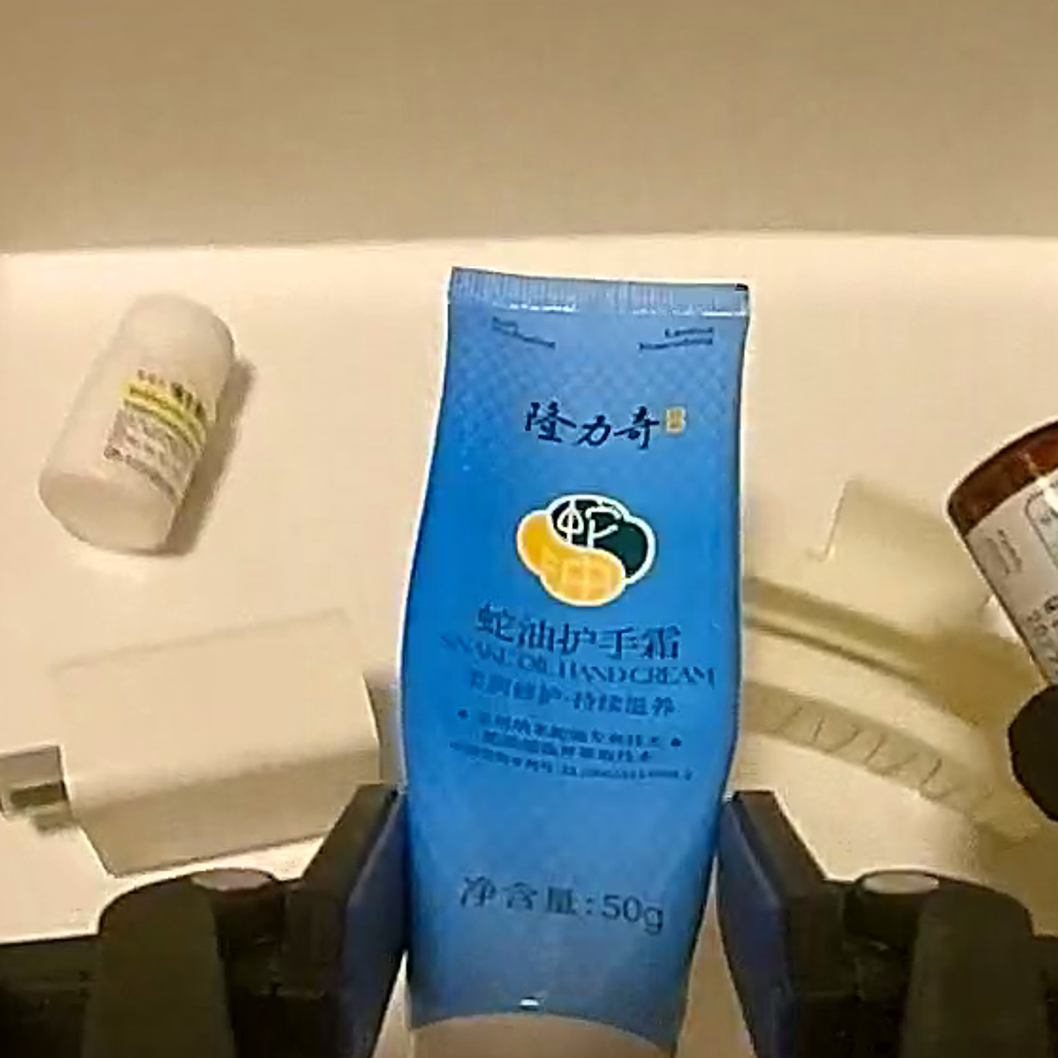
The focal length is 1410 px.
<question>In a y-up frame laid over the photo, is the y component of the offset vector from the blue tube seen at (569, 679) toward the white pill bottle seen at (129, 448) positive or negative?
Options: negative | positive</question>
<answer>positive</answer>
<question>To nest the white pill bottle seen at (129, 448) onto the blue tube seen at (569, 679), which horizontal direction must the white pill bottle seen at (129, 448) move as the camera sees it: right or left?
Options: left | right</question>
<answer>right</answer>
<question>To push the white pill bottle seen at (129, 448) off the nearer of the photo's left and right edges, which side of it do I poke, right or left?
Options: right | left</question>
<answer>right</answer>
